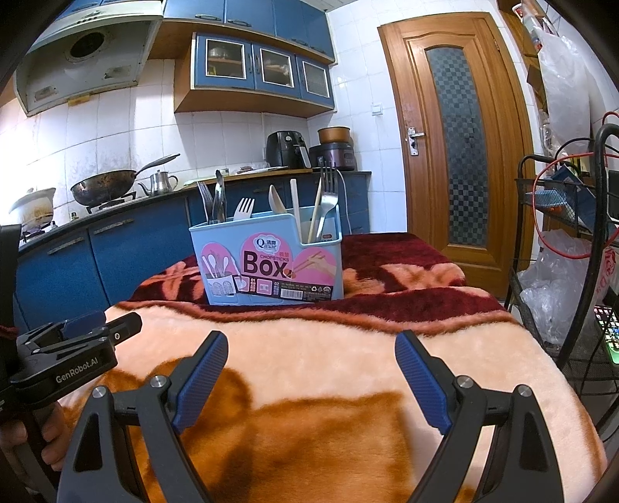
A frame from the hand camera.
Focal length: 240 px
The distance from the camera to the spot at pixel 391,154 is 1387 millimetres.
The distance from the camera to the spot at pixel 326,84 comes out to 1381 millimetres.
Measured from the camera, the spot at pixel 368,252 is 432 millimetres away.
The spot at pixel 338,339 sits 209 millimetres from the camera.
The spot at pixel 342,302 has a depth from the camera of 270 millimetres.
